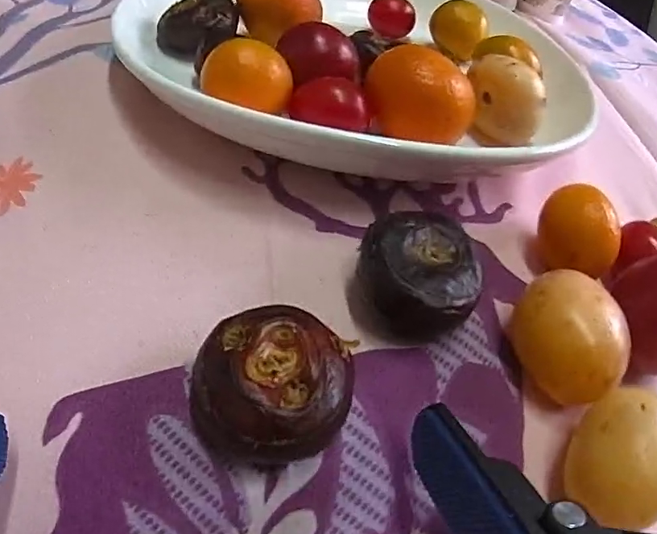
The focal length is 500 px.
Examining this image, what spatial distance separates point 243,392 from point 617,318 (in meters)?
0.113

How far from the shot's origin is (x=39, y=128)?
0.635ft

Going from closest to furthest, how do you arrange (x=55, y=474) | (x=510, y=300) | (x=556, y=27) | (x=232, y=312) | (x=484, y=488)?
(x=484, y=488), (x=55, y=474), (x=232, y=312), (x=510, y=300), (x=556, y=27)

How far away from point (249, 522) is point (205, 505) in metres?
0.012

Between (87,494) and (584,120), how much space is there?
0.796 ft

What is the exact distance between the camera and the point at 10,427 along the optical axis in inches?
4.35

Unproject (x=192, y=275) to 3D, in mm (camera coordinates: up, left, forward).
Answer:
(-3, 43, 154)

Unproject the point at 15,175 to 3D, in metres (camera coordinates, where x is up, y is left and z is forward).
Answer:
(0.039, 0.127, 0.173)

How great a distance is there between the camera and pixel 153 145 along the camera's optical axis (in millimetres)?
193

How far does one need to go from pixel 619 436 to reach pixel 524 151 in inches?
3.87

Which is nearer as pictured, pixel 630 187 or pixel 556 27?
pixel 630 187

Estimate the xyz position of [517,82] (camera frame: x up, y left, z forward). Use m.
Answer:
(0.077, -0.085, 0.194)

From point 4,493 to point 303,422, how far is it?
81mm

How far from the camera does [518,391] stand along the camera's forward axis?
0.481ft

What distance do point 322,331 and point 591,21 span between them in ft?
1.592

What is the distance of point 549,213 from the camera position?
17.2 centimetres

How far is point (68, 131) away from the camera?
193 mm

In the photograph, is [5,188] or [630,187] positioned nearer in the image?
[5,188]

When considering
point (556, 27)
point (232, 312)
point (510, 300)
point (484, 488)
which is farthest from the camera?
point (556, 27)

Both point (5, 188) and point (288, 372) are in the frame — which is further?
point (5, 188)

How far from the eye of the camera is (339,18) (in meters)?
0.298

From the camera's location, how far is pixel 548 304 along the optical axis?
13.9 centimetres

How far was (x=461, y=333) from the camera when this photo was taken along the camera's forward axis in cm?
15.7
